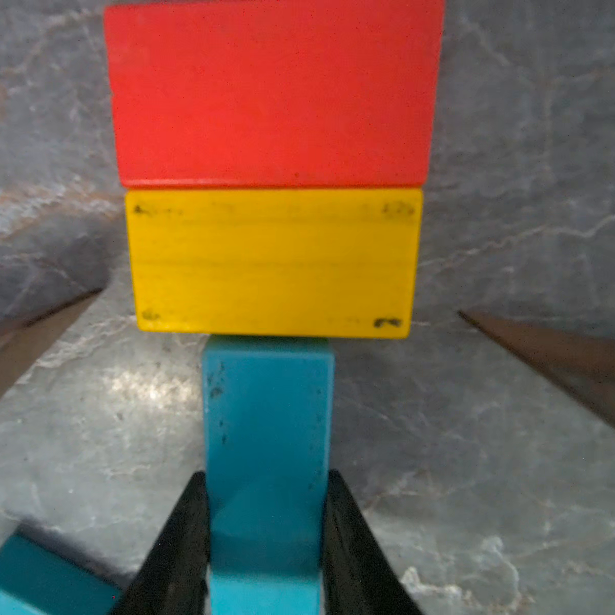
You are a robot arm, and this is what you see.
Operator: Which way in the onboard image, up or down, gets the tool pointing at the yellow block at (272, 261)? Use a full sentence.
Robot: Pointing the TCP at the yellow block at (272, 261) means moving it in the image up.
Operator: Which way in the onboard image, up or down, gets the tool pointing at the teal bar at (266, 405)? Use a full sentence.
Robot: Pointing the TCP at the teal bar at (266, 405) means moving it in the image up.
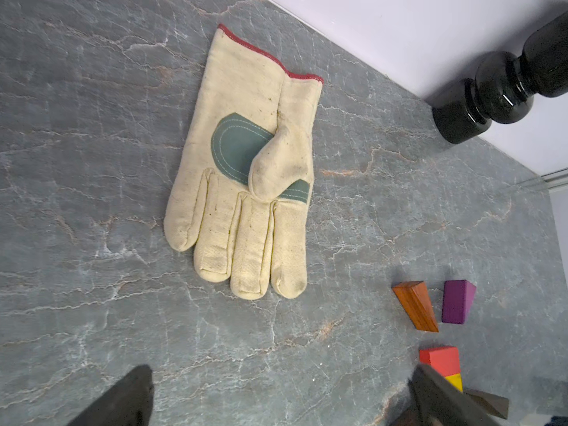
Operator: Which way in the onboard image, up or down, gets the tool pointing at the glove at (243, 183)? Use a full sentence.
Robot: Pointing the TCP at the glove at (243, 183) means moving it in the image up.
